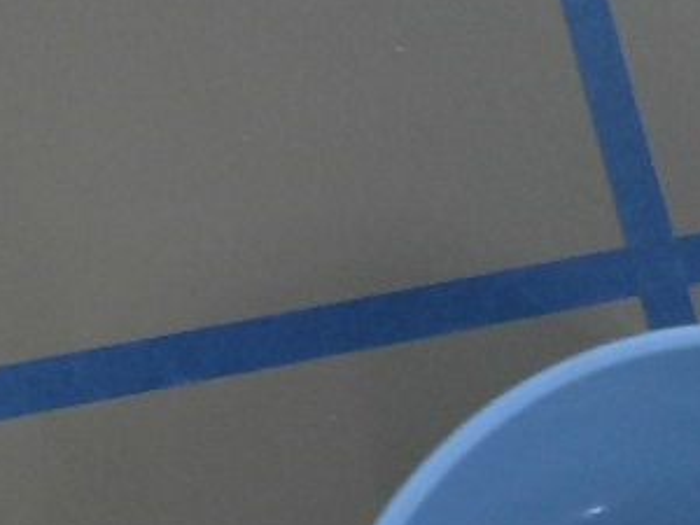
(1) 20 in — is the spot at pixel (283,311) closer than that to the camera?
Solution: yes
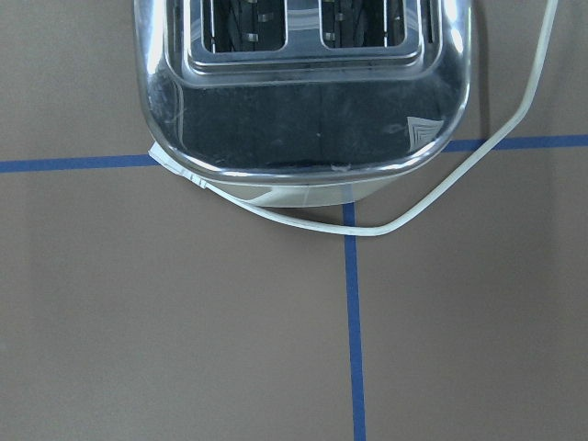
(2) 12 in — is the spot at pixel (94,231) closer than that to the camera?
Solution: no
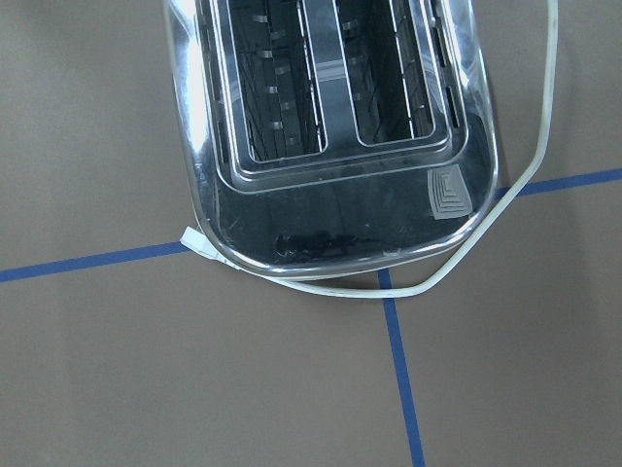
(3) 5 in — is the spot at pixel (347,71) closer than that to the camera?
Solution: no
